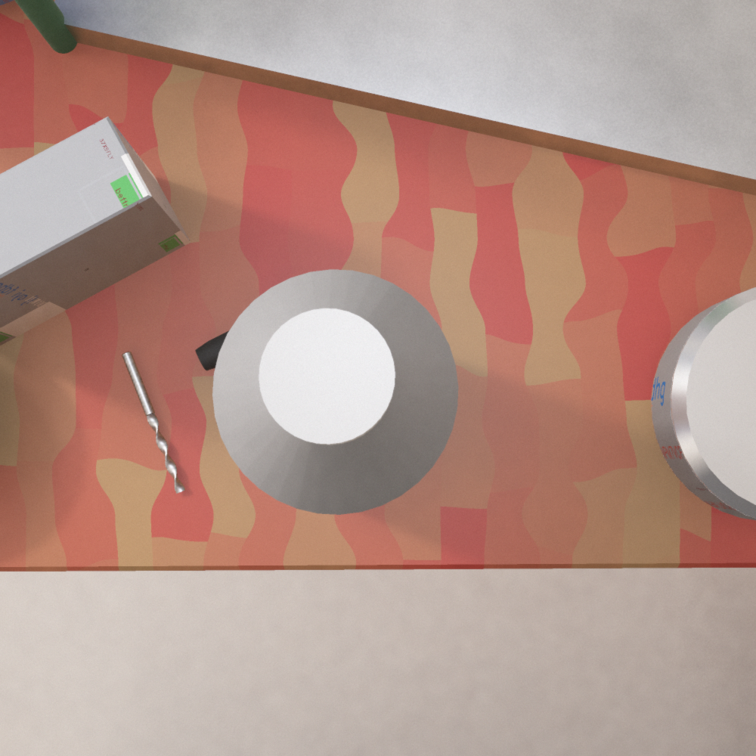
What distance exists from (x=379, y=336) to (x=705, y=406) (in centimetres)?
17.3

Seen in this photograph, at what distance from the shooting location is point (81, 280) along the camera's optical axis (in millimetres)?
373

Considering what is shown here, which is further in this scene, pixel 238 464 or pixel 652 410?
pixel 652 410

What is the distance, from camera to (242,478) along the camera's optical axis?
39.3 cm

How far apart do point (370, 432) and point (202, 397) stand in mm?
159

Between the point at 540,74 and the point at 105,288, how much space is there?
182 mm

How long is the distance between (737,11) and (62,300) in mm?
273

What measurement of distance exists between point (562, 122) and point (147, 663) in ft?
2.885

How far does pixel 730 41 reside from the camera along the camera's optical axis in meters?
0.389

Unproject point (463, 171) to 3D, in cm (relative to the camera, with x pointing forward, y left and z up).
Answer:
(40.3, -3.3, 7.9)

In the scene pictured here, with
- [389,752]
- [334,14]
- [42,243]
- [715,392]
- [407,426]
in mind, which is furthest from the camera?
[389,752]

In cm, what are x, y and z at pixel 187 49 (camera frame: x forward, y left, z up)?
(38.8, 7.1, 12.2)

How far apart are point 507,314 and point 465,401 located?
3.7 centimetres

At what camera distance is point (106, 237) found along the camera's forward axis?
1.128 ft

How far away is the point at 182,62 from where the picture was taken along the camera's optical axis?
0.401m

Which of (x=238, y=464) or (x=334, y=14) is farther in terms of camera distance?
(x=334, y=14)

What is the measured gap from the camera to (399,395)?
253 mm

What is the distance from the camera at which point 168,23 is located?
1.275 feet

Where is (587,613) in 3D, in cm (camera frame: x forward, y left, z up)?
(111.2, -22.3, -25.1)

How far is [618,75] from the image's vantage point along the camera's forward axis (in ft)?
1.272

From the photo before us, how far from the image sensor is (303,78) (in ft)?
1.272

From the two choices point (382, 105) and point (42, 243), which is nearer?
point (42, 243)

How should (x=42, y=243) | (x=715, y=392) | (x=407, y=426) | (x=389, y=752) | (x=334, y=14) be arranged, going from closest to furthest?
(x=407, y=426) < (x=42, y=243) < (x=715, y=392) < (x=334, y=14) < (x=389, y=752)
